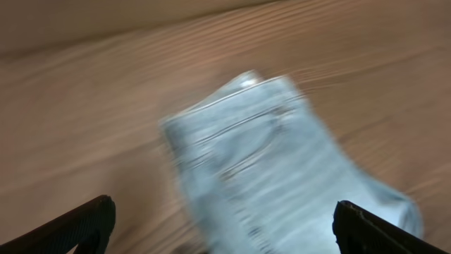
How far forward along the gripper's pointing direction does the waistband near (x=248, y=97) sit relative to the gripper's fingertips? 21.1 cm.
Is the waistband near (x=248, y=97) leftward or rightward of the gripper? Right.
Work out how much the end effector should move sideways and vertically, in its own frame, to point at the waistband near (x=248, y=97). 2.8 cm right, 2.3 cm down.
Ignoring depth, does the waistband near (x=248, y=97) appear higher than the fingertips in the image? Yes.
